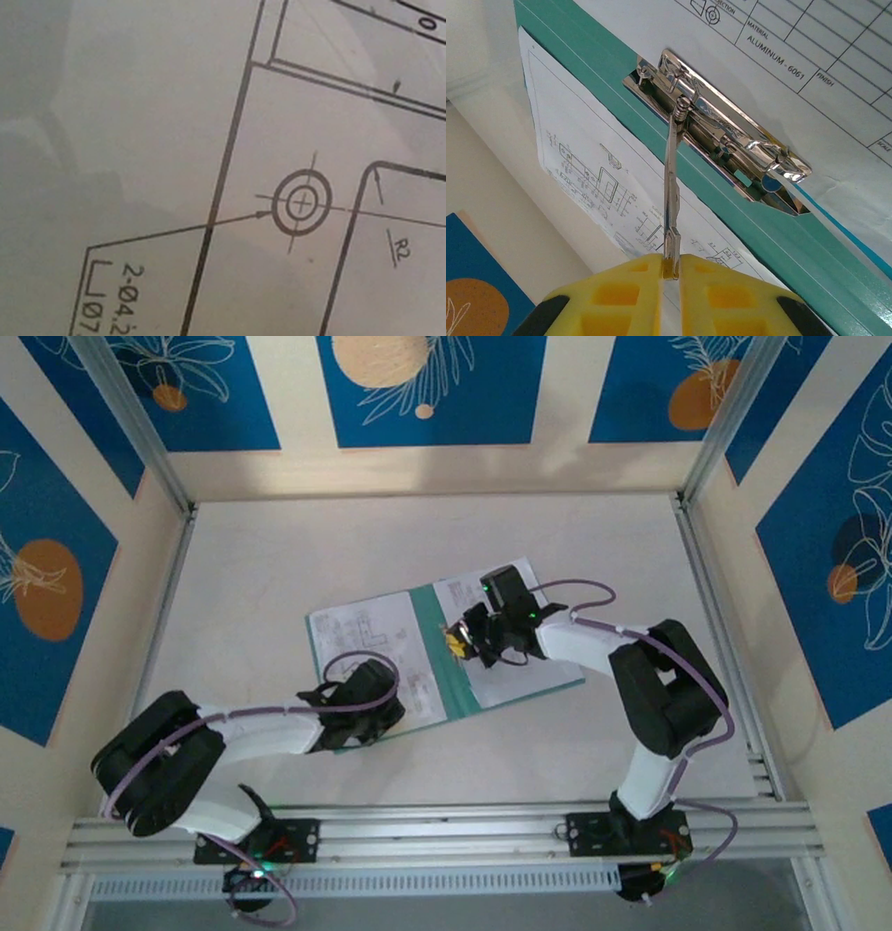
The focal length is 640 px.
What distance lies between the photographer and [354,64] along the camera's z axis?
0.247 feet

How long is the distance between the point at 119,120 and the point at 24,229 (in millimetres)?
14

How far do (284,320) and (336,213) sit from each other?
0.01 metres

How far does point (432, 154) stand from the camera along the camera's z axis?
3.23 inches

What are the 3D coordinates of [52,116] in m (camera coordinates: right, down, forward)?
(-0.016, -0.005, 0.064)

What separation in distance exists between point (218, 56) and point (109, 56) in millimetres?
11

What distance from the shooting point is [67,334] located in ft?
0.22

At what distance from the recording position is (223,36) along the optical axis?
0.227 feet

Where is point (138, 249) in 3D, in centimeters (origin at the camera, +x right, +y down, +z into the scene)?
(-0.9, 0.9, 6.9)

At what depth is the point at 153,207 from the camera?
0.07 m

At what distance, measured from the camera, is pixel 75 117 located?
6.5 cm

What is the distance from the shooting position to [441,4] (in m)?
0.08

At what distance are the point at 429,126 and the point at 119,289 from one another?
4.4 centimetres

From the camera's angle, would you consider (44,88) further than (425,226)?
No

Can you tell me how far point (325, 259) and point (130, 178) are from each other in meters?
0.03

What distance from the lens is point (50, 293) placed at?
0.07 meters

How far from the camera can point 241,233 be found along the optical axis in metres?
0.07

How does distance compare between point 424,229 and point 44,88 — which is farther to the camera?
point 424,229

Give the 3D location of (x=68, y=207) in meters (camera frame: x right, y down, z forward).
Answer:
(-0.015, 0.004, 0.066)

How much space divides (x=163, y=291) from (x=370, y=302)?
0.094 feet

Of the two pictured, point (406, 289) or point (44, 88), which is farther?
point (406, 289)
